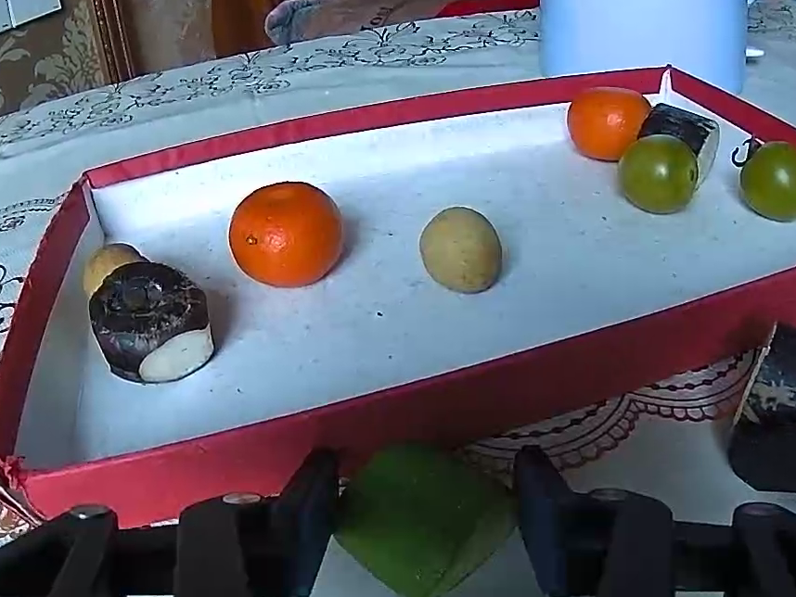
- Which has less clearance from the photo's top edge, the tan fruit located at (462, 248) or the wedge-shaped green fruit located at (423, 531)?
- The tan fruit.
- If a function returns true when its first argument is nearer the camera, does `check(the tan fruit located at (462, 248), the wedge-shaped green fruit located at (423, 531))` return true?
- No.
